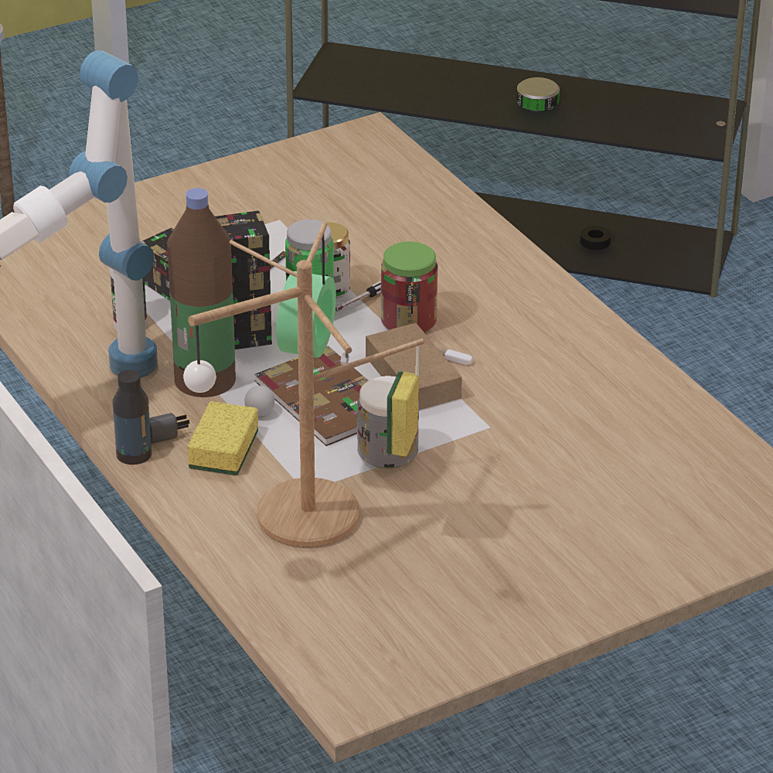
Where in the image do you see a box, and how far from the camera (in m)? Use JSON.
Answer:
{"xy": [431, 364], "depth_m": 3.590}

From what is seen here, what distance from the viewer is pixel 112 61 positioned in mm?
3342

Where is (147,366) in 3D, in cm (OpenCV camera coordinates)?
(-34.2, -2.9, 361.7)

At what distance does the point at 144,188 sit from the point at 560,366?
0.804m

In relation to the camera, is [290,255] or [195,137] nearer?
[290,255]

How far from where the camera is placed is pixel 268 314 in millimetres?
3662

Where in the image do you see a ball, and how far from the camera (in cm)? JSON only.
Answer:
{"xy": [199, 376], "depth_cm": 309.3}

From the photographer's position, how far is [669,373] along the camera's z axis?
364.2 cm

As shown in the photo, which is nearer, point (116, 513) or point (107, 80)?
point (107, 80)

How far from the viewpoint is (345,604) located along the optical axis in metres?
3.229

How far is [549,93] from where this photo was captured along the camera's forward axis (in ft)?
16.414

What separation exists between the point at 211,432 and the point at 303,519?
0.204 m

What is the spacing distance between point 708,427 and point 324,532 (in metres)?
0.590

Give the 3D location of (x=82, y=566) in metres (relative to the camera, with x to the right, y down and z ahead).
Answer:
(-0.347, 0.205, 2.880)

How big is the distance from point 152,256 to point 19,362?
289 millimetres

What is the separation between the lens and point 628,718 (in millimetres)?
4062

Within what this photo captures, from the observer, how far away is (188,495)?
3.407 m

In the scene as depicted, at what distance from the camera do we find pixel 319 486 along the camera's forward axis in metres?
3.401

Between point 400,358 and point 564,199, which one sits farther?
point 564,199
